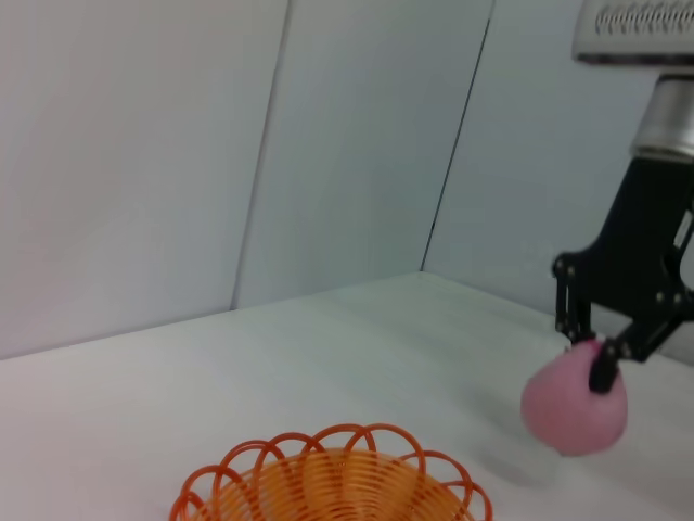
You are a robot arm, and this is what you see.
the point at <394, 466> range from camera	0.37 m
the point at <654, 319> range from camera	0.34 m
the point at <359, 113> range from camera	0.67 m
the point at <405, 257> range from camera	0.86 m
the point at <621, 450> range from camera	0.51 m
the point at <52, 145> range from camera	0.42 m
